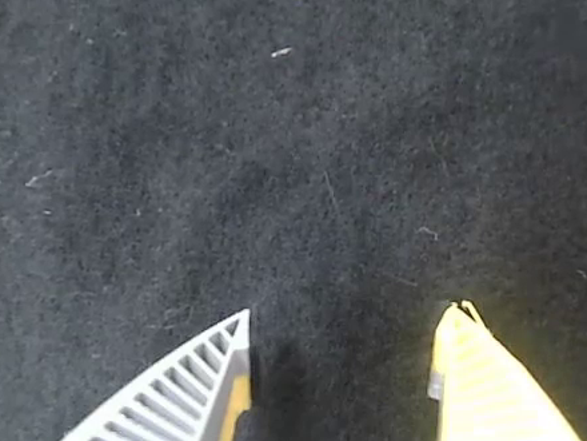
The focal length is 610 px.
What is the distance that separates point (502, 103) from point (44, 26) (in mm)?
106

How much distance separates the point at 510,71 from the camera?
13.5 centimetres

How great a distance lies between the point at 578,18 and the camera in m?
0.135

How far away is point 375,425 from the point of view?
0.132 metres

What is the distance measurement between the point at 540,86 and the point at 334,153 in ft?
0.155

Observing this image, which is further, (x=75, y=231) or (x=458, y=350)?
(x=75, y=231)

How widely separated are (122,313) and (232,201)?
3.6 cm

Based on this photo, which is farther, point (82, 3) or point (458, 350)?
point (82, 3)

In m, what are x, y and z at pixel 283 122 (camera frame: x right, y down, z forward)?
(-0.002, -0.022, 0.138)

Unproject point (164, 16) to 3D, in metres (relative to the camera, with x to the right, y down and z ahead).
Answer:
(-0.030, -0.047, 0.141)

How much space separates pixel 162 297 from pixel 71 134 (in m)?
0.043

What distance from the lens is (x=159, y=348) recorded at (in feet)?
0.446

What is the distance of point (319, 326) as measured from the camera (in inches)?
5.29

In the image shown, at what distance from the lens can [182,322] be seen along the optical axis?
0.447ft

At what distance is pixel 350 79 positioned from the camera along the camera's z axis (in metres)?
0.138

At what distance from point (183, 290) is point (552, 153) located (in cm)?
8.7

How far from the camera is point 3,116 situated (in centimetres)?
14.2

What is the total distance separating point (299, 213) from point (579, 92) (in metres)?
0.066

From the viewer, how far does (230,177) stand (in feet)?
0.452

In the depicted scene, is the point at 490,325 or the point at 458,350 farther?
the point at 490,325

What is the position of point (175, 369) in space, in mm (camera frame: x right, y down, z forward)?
(-21, 26, 105)
